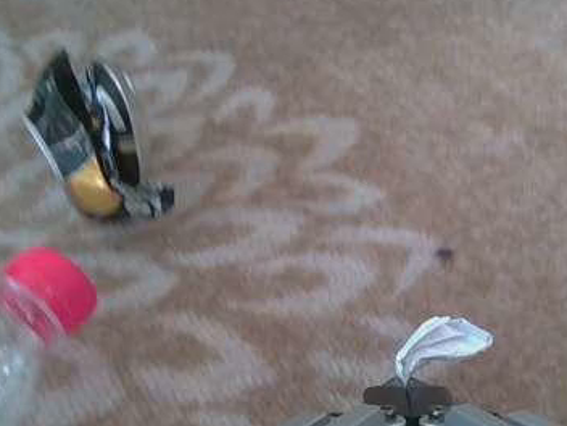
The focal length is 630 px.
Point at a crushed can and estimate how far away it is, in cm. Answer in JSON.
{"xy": [97, 147], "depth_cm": 25.1}
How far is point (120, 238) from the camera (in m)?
0.28
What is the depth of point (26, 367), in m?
0.23
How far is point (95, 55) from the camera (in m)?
0.38
